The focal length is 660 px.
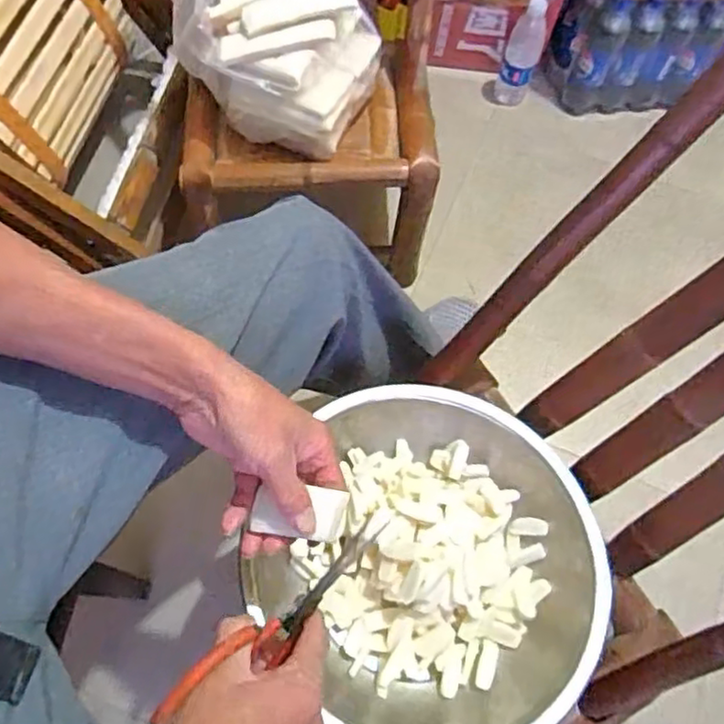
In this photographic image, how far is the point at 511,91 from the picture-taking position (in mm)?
1328

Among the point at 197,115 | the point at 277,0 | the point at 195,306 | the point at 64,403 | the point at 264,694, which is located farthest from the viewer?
the point at 197,115

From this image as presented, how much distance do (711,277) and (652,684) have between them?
0.356 meters

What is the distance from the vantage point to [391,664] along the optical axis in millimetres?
628

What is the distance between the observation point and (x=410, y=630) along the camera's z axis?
25.27 inches

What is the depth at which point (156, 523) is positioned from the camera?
1002 mm

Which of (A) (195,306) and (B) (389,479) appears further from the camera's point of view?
(B) (389,479)

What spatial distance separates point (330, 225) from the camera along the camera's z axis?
0.591 meters

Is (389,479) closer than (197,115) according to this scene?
Yes

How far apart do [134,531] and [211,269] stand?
610 millimetres

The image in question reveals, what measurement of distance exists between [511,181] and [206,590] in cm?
89.7

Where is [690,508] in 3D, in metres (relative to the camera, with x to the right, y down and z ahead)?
(0.300, 0.134, 0.619)

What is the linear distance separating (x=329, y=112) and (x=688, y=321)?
0.526m

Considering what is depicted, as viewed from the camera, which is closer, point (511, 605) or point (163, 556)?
point (511, 605)

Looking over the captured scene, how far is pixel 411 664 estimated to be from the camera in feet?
2.077

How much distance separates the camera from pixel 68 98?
107.2 centimetres

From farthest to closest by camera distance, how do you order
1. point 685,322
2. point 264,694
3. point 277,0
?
point 277,0
point 685,322
point 264,694

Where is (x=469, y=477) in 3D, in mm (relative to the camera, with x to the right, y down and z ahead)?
(114, 123, 708)

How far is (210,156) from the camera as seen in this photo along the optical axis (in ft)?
3.015

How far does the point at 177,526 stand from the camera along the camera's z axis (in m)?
1.000

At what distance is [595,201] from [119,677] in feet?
2.685

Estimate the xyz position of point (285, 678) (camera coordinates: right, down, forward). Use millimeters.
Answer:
(-48, 197, 408)

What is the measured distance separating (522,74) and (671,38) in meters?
0.252
